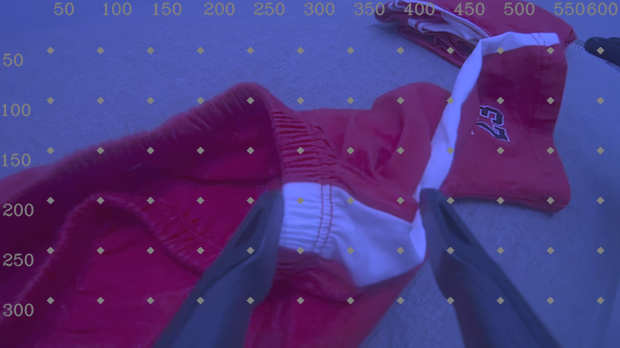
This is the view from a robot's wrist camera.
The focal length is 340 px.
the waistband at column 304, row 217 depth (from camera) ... 11.9 centimetres
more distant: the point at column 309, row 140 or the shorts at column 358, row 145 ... the shorts at column 358, row 145
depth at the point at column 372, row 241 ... 12.3 centimetres
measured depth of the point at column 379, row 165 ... 16.0 centimetres
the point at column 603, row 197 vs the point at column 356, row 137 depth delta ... 6.8 centimetres
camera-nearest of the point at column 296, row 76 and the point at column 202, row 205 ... the point at column 202, row 205
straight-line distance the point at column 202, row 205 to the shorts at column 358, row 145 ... 7.9 centimetres
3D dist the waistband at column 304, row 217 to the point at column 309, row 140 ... 3.3 centimetres
